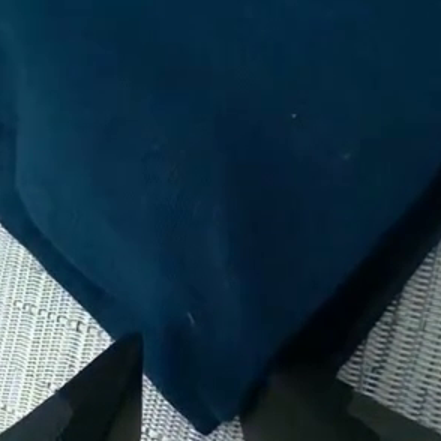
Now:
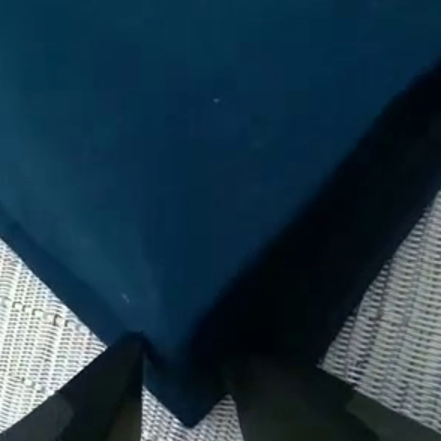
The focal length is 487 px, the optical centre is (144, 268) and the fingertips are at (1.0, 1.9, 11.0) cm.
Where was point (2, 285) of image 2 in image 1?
[28, 293]
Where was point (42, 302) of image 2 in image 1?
[66, 309]
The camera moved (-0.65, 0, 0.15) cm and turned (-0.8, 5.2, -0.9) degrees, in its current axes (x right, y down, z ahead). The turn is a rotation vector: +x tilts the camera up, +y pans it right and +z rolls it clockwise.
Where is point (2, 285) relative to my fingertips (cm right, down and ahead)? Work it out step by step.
In image 1: (28, 293)
Lens distortion: small
Without the rotation = (28, 293) rotated by (0.8, -5.2, 0.9) degrees = (-20, 285)
Disparity in x = -20 − 2 = -22 px
Pixels from centre = -20 − 144 = -164 px
Depth = (focal length × move right − pixels from centre × move ahead) / disparity = (487 × (-0.65) − (-164) × 0.15) / (-22) = (-316.55 − (-24.6)) / (-22) = -291.95 / (-22) = 13.3 cm
Right of the camera = (x − centre x) × depth / focal length = (2 − 144) × 13.3 / 487 = -3.9 cm
Down from the camera = (y − centre y) × depth / focal length = (285 − 268) × 13.3 / 487 = 0.5 cm
From the fingertips = (right, down, depth) − fingertips = (-3.9, 0.5, 13.3) − (1.0, 1.9, 11.0) = (-4.9, -1.4, 2.3) cm
Would closing now pinch that exact spot? no
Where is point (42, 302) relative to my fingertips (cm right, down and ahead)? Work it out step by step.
In image 1: (66, 309)
Lens distortion: small
Without the rotation = (66, 309) rotated by (0.8, -5.2, 0.9) degrees = (19, 301)
Disparity in x = 19 − 42 = -23 px
Pixels from centre = 19 − 144 = -125 px
Depth = (focal length × move right − pixels from centre × move ahead) / disparity = (487 × (-0.65) − (-125) × 0.15) / (-23) = (-316.55 − (-18.75)) / (-23) = -297.8 / (-23) = 12.9 cm
Right of the camera = (x − centre x) × depth / focal length = (42 − 144) × 12.9 / 487 = -2.7 cm
Down from the camera = (y − centre y) × depth / focal length = (302 − 268) × 12.9 / 487 = 0.9 cm
From the fingertips = (right, down, depth) − fingertips = (-2.7, 0.9, 12.9) − (1.0, 1.9, 11.0) = (-3.7, -1.0, 1.9) cm
Would closing now pinch that exact spot? no
